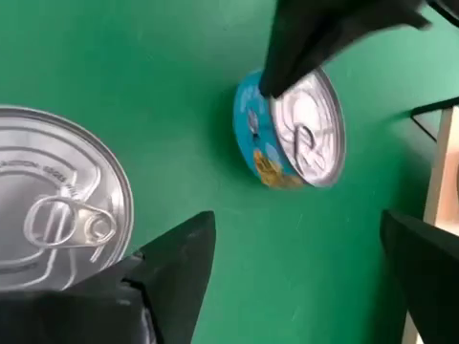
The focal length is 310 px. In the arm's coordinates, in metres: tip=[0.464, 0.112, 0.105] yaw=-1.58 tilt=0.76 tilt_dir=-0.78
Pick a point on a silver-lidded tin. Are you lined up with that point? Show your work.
Silver-lidded tin: at (35, 195)
Going straight down, the gripper lands at: (191, 222)
Error right in the picture ≈ -0.079 m
Error up in the picture ≈ 0.011 m
Picture right, in the arm's axes = (cos(yaw), sin(yaw)) = (cos(-1.58), sin(-1.58)) = (-0.009, -1.000)
Picture up, in the arm's axes = (-sin(yaw), cos(yaw)) = (1.000, -0.009)
Move = error right × picture right + error up × picture up = -0.079 × (-0.009, -1.000) + 0.011 × (1.000, -0.009) = (0.012, 0.079) m
Goal = tip + move = (0.464, 0.112) + (0.012, 0.079) = (0.476, 0.191) m
Distance to move = √(0.012² + 0.079²) = 0.080 m
Lined up (within 0.02 m)? 0.080 ≥ 0.02, so no
